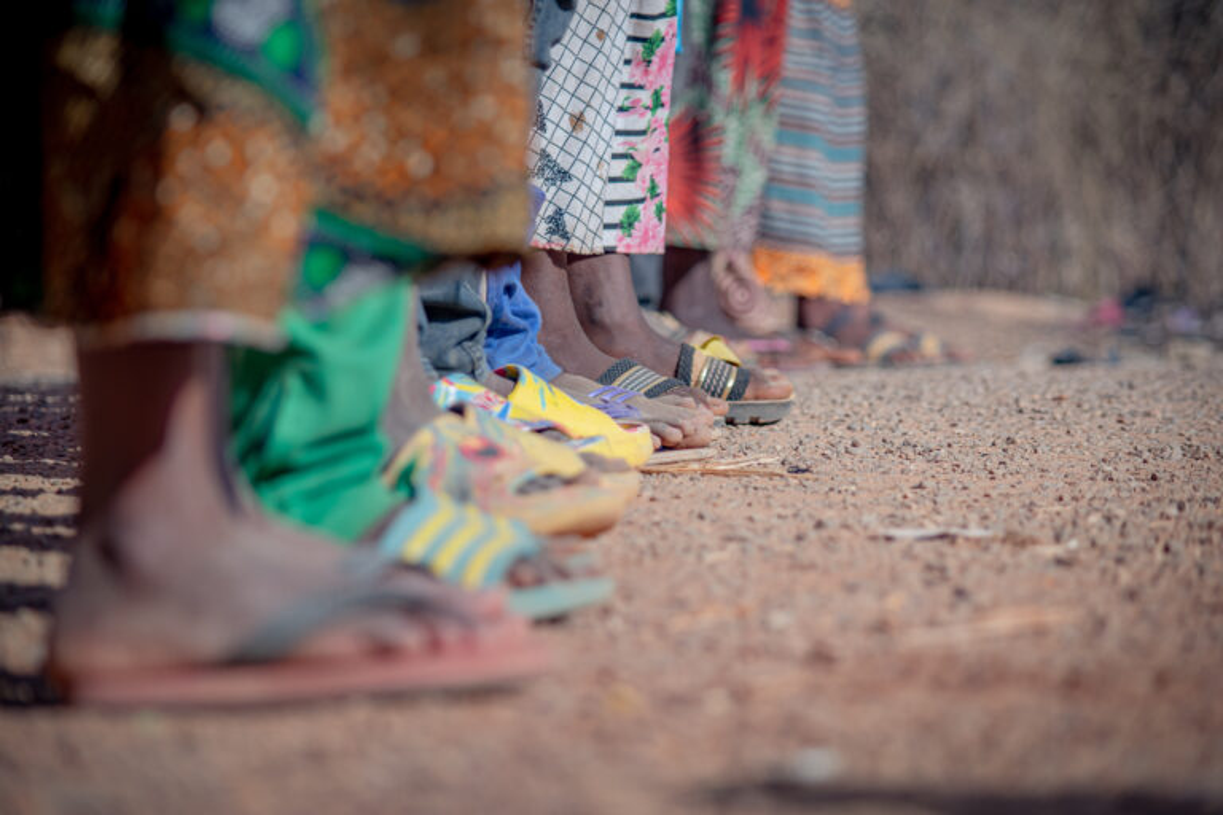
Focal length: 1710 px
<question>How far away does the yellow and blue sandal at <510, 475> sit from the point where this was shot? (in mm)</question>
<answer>about 1194mm</answer>
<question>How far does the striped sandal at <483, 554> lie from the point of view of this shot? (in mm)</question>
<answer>about 1049mm</answer>
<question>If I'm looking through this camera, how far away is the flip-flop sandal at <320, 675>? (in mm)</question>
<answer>about 925mm</answer>
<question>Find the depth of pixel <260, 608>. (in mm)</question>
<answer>about 934mm</answer>
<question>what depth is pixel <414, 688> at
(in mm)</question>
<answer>about 934mm</answer>
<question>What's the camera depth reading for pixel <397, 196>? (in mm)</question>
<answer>about 957mm</answer>
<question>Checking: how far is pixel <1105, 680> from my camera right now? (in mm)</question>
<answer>about 971mm</answer>
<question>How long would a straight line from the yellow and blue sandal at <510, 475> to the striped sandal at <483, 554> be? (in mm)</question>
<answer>about 152mm</answer>
